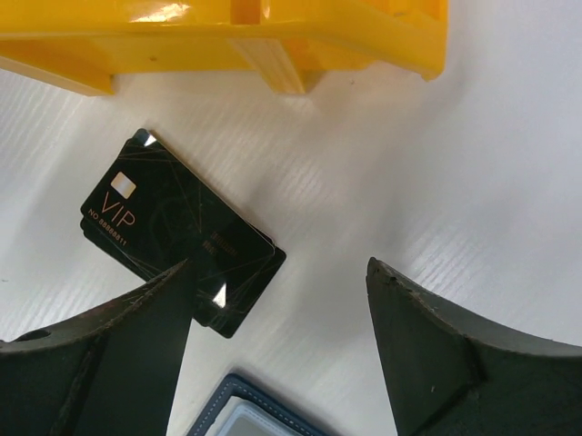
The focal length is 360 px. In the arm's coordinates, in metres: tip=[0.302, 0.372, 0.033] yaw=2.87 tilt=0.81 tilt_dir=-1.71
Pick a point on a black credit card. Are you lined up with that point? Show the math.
Black credit card: pixel (152, 215)
Where the gripper would land if lowered vertically: (287, 261)
Gap right in the image ~ -0.065 m
Gap up in the image ~ 0.020 m
Image right, in the arm's axes = (cos(yaw), sin(yaw)) = (cos(2.87), sin(2.87)) = (-0.963, 0.268)
Image up, in the arm's axes = (-sin(yaw), cos(yaw)) = (-0.268, -0.963)
Move = gap right * image right + gap up * image up = -0.065 * (-0.963, 0.268) + 0.020 * (-0.268, -0.963) = (0.057, -0.037) m
Target = tip + move = (0.302, 0.372) + (0.057, -0.037) = (0.359, 0.335) m
Distance to move = sqrt(0.057**2 + (-0.037)**2) = 0.068 m
Lined up (within 0.02 m)? 0.068 >= 0.02, so no
